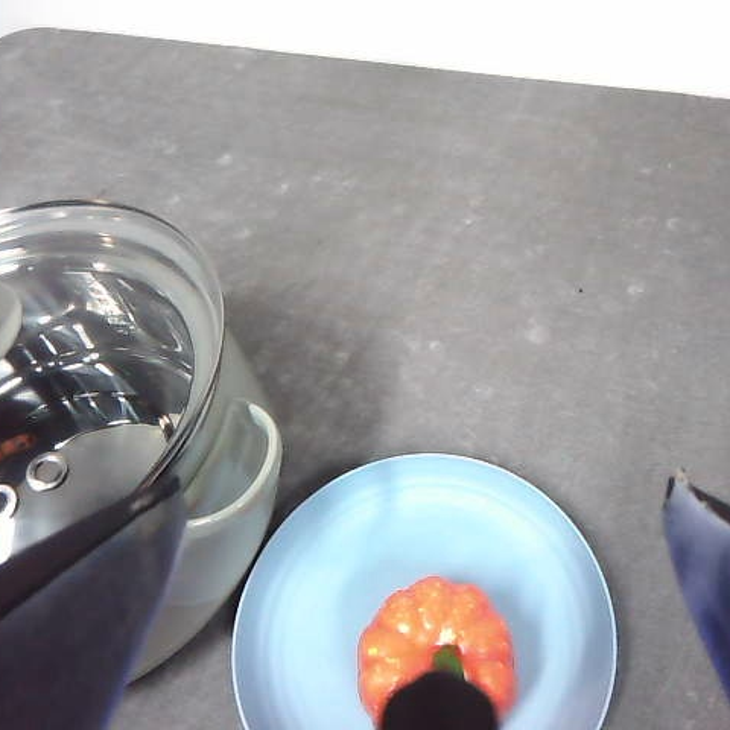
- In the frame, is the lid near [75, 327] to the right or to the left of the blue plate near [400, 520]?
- left
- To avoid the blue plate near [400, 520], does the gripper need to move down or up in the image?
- up
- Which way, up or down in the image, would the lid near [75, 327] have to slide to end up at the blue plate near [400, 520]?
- down
